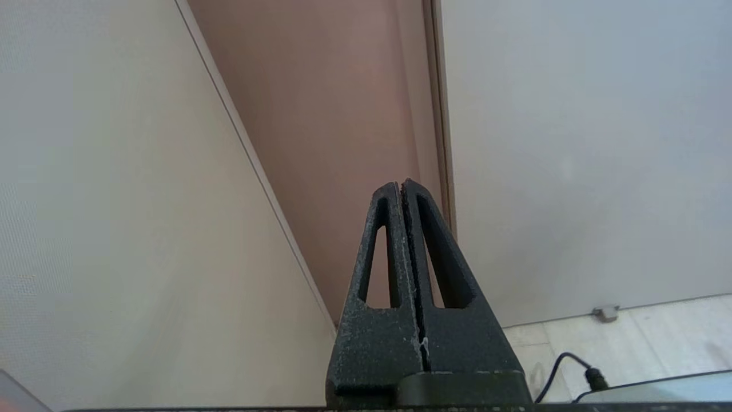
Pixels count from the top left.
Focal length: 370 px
The distance from the camera to the spot at pixel [655, 275] is 80.6 centimeters.
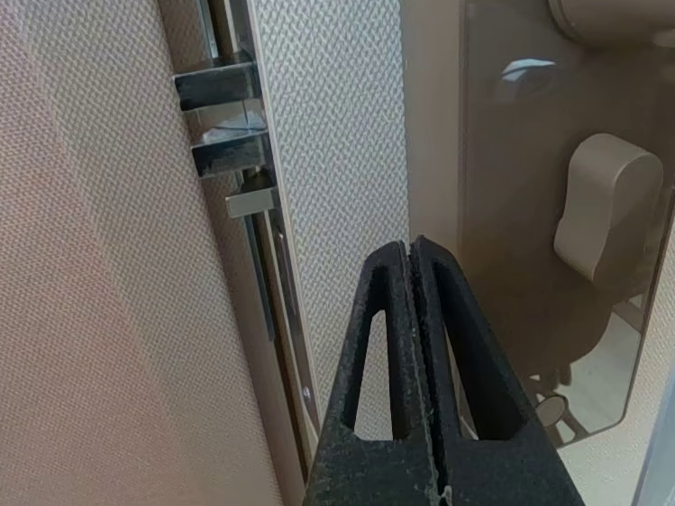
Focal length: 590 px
The distance from the camera to the brown backplate at [499, 224] is 14.2 centimeters.
